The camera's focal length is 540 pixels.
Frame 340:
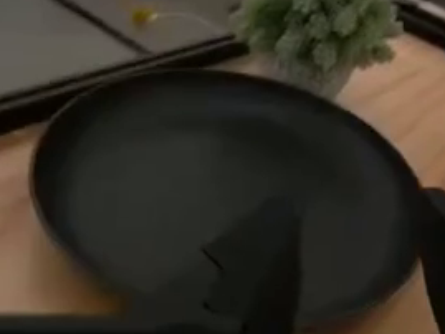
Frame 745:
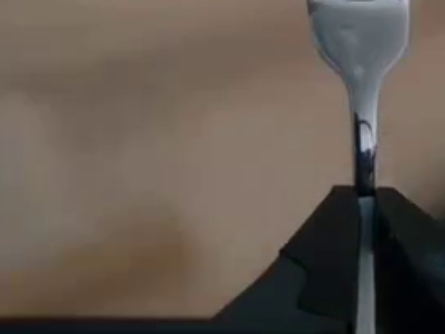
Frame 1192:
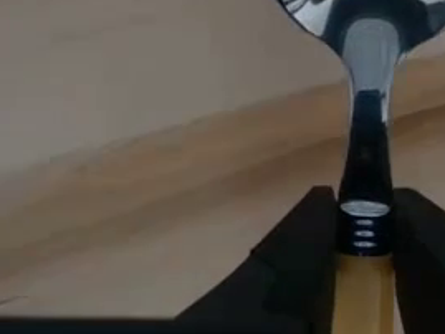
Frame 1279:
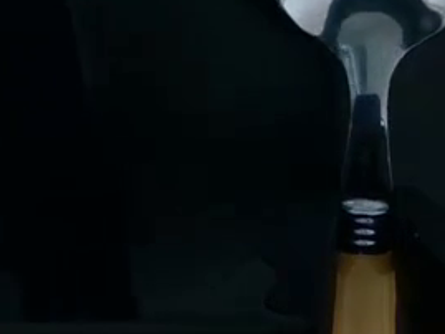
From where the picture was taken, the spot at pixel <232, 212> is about 122 mm away.
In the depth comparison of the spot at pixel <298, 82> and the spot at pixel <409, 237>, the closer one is the spot at pixel <409, 237>.
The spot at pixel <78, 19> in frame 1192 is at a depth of 134 mm.
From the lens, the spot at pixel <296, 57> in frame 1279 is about 115 mm away.
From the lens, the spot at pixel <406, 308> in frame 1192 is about 88 mm away.
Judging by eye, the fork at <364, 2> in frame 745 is 104 mm from the camera.
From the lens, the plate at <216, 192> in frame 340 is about 383 mm away.
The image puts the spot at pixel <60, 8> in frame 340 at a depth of 2747 mm.
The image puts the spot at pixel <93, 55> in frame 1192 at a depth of 136 mm.
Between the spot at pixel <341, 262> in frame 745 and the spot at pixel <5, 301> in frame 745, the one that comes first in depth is the spot at pixel <341, 262> in frame 745.
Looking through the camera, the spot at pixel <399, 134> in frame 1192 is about 133 mm away.
